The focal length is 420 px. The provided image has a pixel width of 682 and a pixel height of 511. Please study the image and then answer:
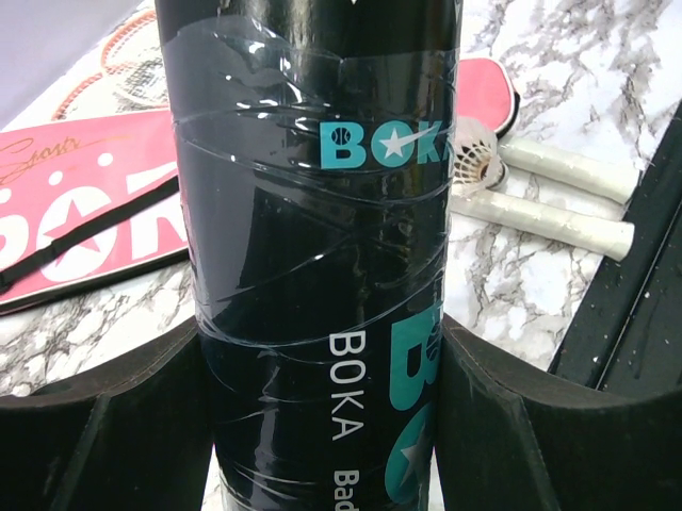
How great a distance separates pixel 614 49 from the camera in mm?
424

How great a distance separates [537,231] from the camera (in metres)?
0.345

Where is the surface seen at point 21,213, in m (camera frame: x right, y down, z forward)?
(-0.350, -0.051, 0.448)

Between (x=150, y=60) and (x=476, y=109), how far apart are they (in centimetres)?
43.9

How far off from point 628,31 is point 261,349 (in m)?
0.531

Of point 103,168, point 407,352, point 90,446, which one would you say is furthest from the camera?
point 103,168

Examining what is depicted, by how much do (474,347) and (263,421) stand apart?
0.173 ft

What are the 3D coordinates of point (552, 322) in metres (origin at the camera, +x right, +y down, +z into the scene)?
(0.163, 0.048, 0.323)

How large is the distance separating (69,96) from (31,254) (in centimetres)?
26.2

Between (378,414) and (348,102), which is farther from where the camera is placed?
(378,414)

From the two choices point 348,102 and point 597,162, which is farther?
point 597,162

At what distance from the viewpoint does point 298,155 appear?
7.4 cm

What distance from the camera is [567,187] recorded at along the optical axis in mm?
368

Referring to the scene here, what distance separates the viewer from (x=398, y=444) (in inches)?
3.96

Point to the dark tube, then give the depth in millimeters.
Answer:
(310,213), 78 millimeters

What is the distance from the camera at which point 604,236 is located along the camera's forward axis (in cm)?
32.1

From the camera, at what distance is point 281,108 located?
2.83 inches

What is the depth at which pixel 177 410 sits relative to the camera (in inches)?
3.69
